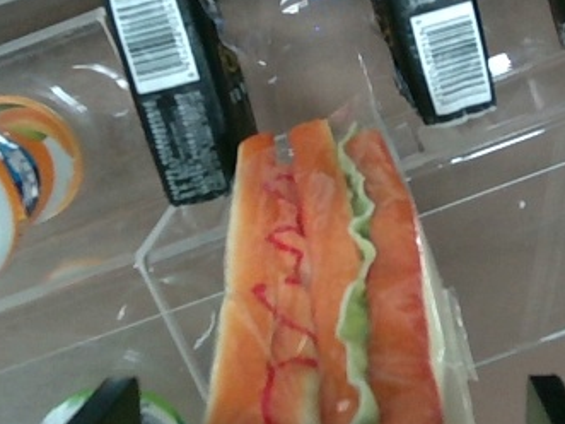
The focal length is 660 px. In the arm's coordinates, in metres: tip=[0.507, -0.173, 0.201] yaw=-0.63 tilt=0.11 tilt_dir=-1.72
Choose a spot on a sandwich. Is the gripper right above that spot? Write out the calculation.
Sandwich: pixel (332, 344)
Going straight down, the gripper lands at: (340, 382)
Offset right in the picture ~ 0.000 m
Offset up in the picture ~ 0.017 m
Picture right, in the arm's axes = (cos(yaw), sin(yaw)) = (cos(-0.63), sin(-0.63)) = (0.808, -0.589)
Picture up, in the arm's axes = (-sin(yaw), cos(yaw)) = (0.589, 0.808)
Move = offset right * picture right + offset up * picture up = 0.000 * (0.808, -0.589) + 0.017 * (0.589, 0.808) = (0.010, 0.014) m
Target = tip + move = (0.507, -0.173) + (0.010, 0.014) = (0.517, -0.159) m
Length of the move = sqrt(0.010**2 + 0.014**2) = 0.017 m
Lined up (within 0.02 m)? 0.017 < 0.02, so yes
